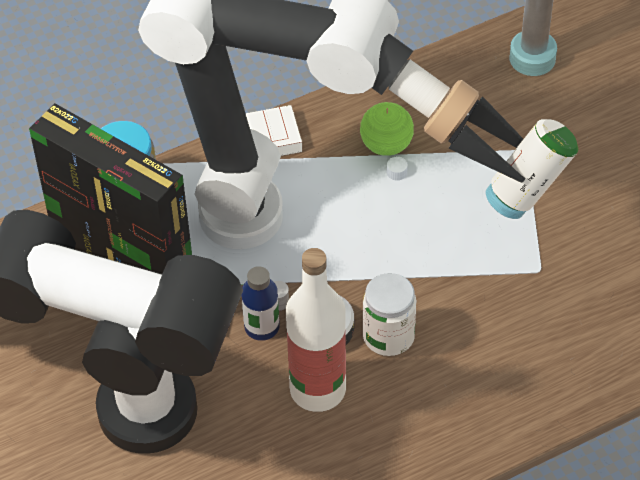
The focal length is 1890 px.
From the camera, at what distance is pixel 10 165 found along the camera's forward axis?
3.75 metres

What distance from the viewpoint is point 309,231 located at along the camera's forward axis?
2.71 m

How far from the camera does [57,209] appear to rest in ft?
8.48

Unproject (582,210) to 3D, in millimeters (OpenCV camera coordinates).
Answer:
(379, -43, 2730)

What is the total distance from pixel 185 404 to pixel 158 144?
1.34 meters

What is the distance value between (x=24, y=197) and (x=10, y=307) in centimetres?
126.8

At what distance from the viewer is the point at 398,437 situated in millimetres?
2511

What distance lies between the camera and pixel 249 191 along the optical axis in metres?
2.60

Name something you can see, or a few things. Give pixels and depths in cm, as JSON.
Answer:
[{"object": "cap", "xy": [397, 168], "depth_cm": 275.4}]

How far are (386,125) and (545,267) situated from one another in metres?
0.31

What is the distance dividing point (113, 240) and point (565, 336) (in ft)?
2.07

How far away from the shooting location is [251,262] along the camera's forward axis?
2681 mm

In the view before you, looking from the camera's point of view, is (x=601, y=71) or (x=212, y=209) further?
(x=601, y=71)

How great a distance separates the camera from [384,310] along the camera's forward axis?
2503mm

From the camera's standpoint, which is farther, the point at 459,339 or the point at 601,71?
the point at 601,71

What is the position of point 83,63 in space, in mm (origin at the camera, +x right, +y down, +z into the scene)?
(-488, -364, 3902)

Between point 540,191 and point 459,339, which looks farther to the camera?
point 459,339

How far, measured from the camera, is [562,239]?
2.70 m
